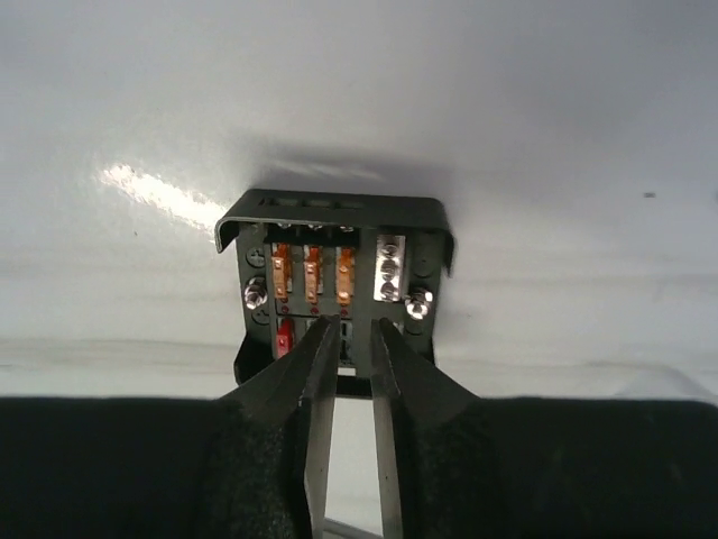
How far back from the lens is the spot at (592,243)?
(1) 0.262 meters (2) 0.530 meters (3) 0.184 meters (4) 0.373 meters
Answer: 3
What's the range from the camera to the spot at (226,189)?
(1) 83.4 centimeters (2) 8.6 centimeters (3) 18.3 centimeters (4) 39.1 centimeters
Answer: 3
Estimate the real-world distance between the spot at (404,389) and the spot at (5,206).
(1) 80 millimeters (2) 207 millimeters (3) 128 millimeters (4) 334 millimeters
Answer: 2
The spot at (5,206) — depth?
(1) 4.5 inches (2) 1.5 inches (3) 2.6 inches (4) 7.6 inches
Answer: 4
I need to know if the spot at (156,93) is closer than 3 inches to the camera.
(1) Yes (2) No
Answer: 2
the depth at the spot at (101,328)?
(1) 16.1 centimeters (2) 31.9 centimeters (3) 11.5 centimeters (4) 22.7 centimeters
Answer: 4
